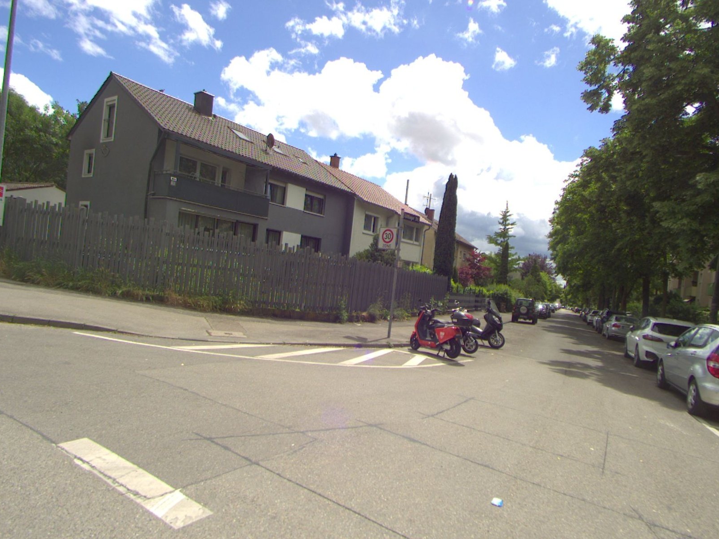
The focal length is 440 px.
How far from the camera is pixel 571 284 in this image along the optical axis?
68.1m

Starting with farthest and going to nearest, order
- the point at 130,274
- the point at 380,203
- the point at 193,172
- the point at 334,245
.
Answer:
the point at 380,203, the point at 334,245, the point at 193,172, the point at 130,274

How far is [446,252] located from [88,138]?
19.9 meters

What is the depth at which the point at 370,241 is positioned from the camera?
31.2 metres

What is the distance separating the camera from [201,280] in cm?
1173

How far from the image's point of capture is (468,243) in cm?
6022

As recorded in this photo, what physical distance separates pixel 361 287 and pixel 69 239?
8.08m

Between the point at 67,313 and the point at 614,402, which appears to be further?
the point at 67,313

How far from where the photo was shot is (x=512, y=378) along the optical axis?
8.52 m

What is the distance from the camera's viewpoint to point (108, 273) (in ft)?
36.3

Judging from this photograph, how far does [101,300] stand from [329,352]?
5.28 meters

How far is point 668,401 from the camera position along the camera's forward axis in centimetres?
824

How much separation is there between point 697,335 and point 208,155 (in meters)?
20.4

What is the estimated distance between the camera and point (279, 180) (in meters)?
25.1

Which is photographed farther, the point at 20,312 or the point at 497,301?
the point at 497,301

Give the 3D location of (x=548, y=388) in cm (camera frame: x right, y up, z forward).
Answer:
(350, -211, 801)

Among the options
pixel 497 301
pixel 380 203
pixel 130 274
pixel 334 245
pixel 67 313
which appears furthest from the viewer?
pixel 497 301

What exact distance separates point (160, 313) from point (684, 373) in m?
10.8

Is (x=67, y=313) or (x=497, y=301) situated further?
(x=497, y=301)

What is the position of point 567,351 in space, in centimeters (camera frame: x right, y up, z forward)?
(714, -270, 1481)

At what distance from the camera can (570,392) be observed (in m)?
7.83

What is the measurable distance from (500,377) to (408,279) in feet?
34.0

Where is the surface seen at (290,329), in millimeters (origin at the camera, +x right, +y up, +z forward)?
(-1700, -1436, 11088)
